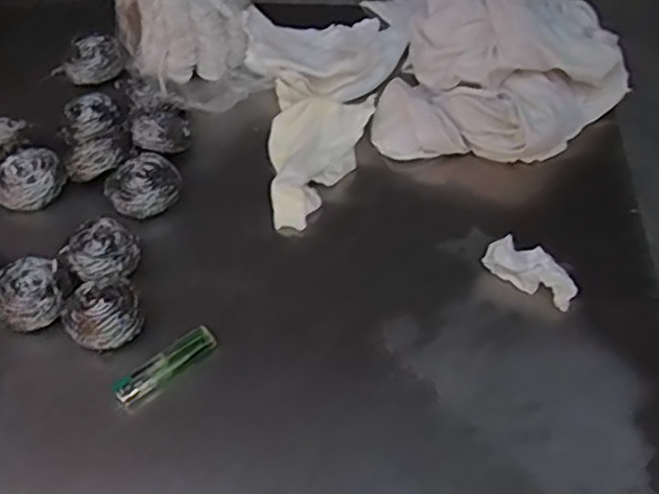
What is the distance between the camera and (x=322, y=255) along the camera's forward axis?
65.3 cm

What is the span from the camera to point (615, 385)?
56.3 centimetres

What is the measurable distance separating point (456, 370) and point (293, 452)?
0.476 feet

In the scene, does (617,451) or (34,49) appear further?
(34,49)

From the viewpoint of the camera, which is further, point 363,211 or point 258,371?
point 363,211

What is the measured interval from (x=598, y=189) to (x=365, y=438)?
1.096 feet

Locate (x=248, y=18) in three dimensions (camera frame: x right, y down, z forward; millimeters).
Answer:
(-95, -267, 824)

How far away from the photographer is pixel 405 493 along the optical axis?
1.727 feet

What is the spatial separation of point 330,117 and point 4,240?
35.6 cm

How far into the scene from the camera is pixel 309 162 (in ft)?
2.35

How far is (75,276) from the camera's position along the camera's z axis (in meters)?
0.62

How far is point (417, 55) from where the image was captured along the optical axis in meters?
0.79

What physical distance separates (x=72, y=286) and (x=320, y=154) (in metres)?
0.27

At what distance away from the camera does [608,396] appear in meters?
0.56

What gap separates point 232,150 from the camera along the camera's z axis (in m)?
0.77

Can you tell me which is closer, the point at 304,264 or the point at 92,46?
the point at 304,264

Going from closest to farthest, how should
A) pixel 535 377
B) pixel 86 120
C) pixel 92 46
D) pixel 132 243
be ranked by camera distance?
pixel 535 377, pixel 132 243, pixel 86 120, pixel 92 46

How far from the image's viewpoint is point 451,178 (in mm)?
739

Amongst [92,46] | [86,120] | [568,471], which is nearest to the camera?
[568,471]

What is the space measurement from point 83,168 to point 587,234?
1.601ft

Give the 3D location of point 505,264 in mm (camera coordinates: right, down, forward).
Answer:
(152, 15, 615)

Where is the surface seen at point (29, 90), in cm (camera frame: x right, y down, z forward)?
(-34.9, -18.3, 82.5)

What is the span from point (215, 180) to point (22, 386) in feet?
0.89
